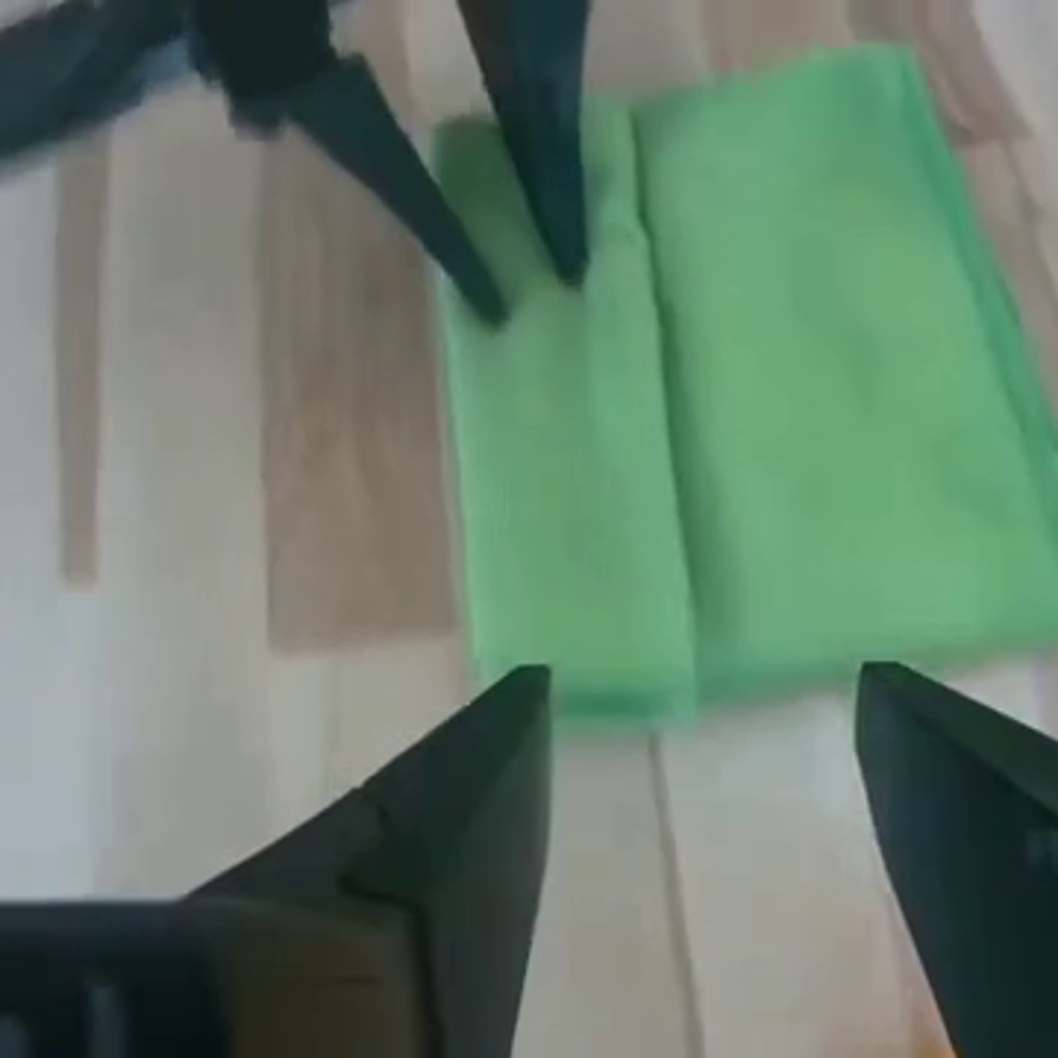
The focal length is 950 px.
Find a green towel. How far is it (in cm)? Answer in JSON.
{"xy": [765, 456], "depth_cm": 24.0}
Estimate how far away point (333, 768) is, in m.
0.222
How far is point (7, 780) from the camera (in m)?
0.224
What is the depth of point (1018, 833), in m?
0.072
